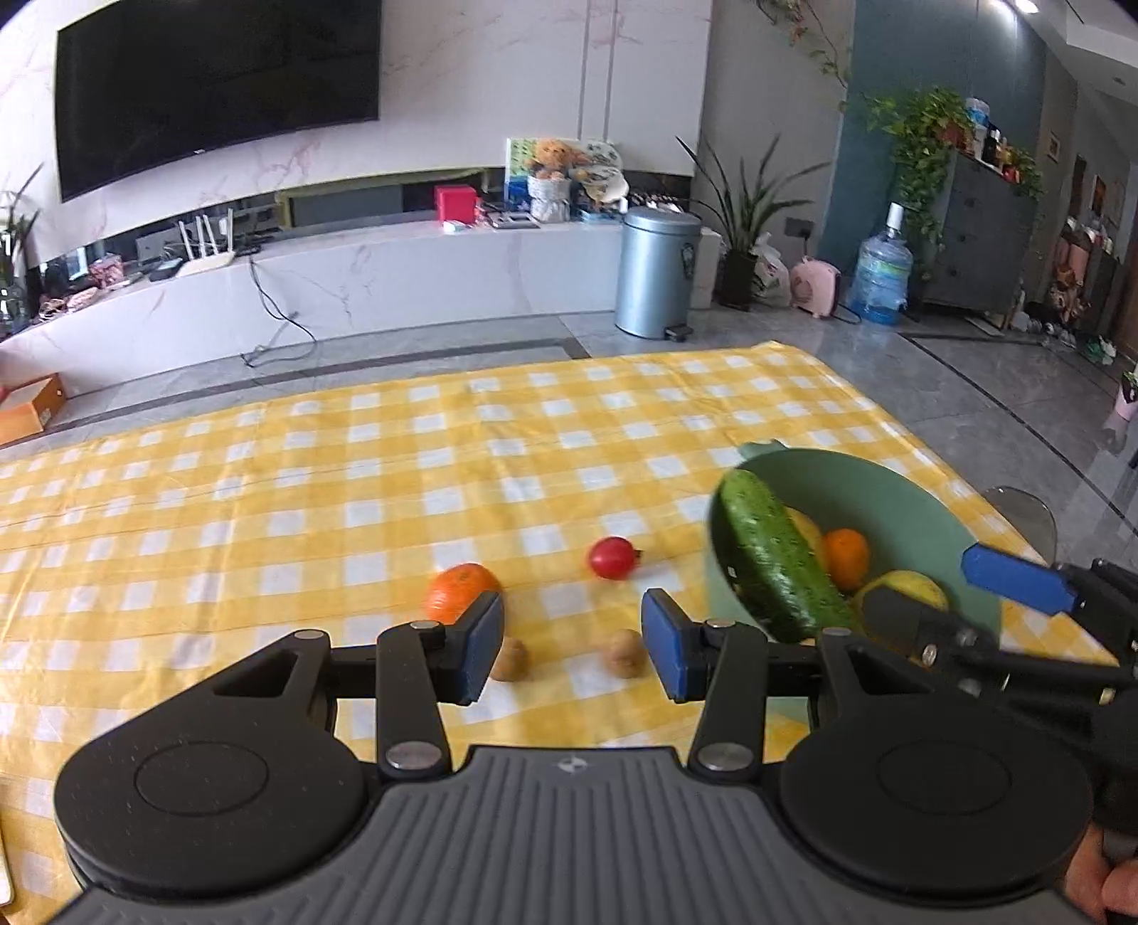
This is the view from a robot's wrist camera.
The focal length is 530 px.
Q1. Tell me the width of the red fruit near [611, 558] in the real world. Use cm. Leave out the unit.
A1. 3.1

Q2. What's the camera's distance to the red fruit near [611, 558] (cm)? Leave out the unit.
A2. 33.9

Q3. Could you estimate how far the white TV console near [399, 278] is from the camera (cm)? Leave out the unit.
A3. 153.1

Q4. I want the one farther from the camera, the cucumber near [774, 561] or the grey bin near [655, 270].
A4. grey bin

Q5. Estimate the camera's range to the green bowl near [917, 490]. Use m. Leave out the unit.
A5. 0.315

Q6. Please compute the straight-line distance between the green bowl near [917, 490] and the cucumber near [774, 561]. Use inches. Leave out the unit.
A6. 5.9

